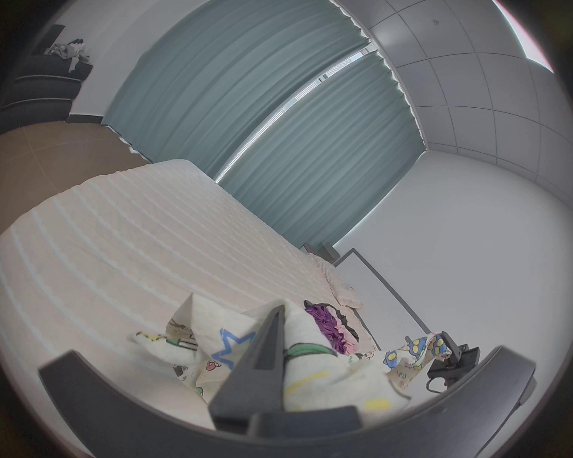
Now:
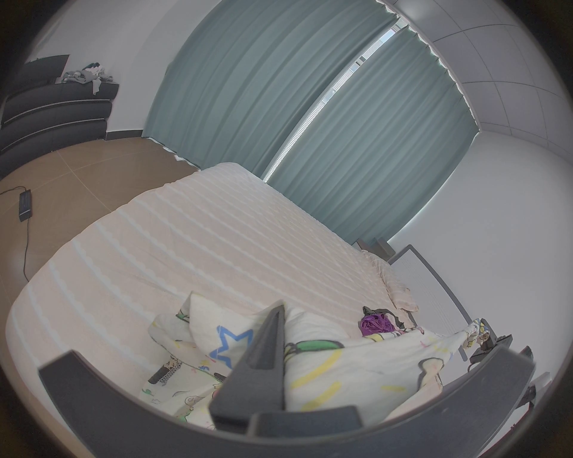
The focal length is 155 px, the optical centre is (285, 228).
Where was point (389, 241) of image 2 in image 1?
[334, 246]
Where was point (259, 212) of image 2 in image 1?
[205, 208]
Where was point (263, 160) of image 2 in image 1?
[217, 161]
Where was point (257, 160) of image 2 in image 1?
[211, 161]
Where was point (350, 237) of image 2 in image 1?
[297, 241]
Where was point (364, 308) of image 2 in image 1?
[305, 301]
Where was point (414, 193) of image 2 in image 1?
[358, 202]
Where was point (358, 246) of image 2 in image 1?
[305, 250]
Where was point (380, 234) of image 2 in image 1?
[326, 239]
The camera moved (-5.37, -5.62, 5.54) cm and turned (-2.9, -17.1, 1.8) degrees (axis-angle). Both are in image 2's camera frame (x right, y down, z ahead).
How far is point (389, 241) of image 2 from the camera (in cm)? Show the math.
Match in image 1: (334, 246)
Lens distortion: too large to triangulate
Depth by eye: about 182.0 cm
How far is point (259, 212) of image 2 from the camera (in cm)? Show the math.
Match in image 1: (205, 208)
Lens distortion: too large to triangulate
Depth by eye: about 77.3 cm
